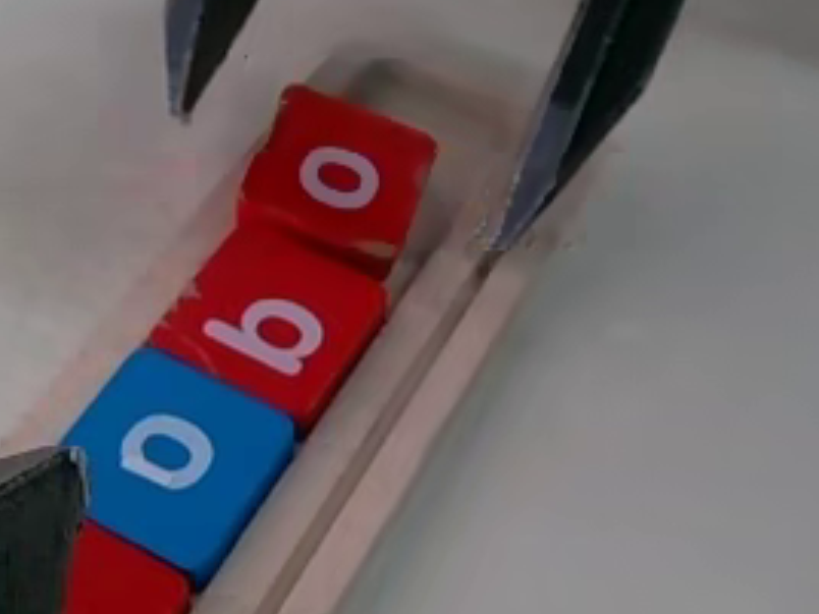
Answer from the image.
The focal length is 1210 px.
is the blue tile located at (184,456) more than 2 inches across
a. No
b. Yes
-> a
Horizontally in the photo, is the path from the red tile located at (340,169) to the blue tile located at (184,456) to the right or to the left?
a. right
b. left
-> b
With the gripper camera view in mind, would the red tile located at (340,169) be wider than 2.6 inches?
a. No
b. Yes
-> a
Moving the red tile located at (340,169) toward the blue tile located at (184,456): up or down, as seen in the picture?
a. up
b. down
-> b
